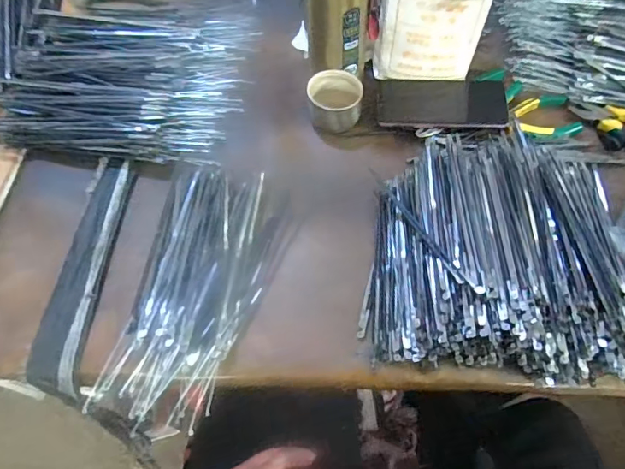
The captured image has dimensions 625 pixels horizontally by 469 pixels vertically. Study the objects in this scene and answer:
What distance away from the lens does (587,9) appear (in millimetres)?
540

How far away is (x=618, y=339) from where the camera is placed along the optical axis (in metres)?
0.402

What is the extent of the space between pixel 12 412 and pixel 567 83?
44.71 inches

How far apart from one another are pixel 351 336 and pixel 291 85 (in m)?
0.319

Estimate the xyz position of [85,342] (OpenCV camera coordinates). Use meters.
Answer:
(-0.204, 0.098, 0.472)

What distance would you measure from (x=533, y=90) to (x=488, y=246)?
0.286 metres

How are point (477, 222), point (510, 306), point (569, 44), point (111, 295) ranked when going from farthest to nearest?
1. point (569, 44)
2. point (111, 295)
3. point (477, 222)
4. point (510, 306)

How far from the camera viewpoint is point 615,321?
40.4 centimetres

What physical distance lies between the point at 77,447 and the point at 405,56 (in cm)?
93.9

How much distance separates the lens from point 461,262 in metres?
0.416

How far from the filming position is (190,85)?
58.0cm

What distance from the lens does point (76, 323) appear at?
1.558ft

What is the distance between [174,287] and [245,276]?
65 mm

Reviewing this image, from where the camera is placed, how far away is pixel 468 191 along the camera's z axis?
0.463 meters

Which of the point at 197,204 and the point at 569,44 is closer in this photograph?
the point at 197,204

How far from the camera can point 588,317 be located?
0.407 metres

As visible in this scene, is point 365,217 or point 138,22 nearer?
point 365,217

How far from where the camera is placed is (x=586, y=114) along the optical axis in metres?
0.564

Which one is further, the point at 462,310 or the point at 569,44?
the point at 569,44

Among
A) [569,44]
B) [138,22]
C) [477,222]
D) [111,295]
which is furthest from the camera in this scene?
[138,22]

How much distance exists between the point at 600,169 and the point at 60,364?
0.594 metres

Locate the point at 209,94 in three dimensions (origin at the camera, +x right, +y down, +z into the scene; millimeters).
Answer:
(-117, -165, 581)

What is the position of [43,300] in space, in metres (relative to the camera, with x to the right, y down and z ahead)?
(-0.249, 0.061, 0.487)
